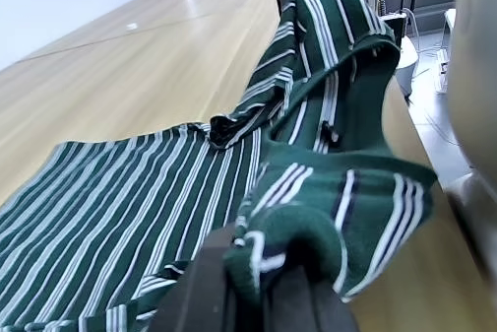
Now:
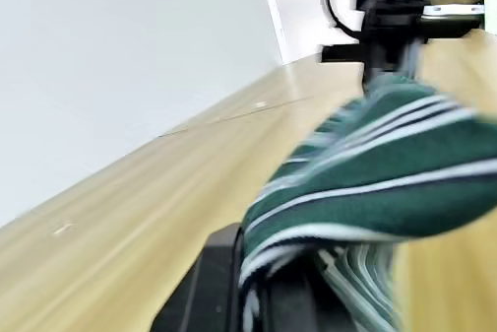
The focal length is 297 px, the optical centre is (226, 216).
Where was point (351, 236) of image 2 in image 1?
moved
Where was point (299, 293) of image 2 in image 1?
on the gripper
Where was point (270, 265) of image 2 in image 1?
on the gripper
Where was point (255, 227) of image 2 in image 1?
moved
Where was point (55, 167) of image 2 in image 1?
out of view
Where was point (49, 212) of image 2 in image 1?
out of view
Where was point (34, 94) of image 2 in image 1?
out of view
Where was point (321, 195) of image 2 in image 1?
moved
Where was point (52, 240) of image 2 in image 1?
out of view
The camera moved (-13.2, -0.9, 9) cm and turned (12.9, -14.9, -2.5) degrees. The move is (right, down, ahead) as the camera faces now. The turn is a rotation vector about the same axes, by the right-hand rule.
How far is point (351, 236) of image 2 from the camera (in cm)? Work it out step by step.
Same point in image 1: it moved, so can't triangulate
Estimated depth: about 6.0 cm
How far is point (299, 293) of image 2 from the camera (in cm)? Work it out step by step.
Same point in image 1: it moves with the camera, so can't triangulate
Estimated depth: about 5.9 cm
